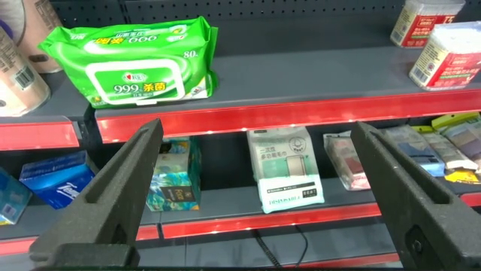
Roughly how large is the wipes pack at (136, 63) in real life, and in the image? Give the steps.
Real span ~ 19.1 cm
Edges: (63, 69), (212, 58)
Apparent span = sqrt((212 - 63)**2 + (69 - 58)**2) = 149 px
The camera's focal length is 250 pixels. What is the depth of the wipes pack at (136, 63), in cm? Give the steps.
Depth = focal length * real span / apparent span = 250 * 19.1 / 149 = 32.0 cm
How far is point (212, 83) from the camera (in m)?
0.384
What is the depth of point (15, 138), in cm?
37.6
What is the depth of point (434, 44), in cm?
36.7
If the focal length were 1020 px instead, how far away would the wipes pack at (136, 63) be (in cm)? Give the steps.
Depth = focal length * real span / apparent span = 1020 * 19.1 / 149 = 130.8 cm
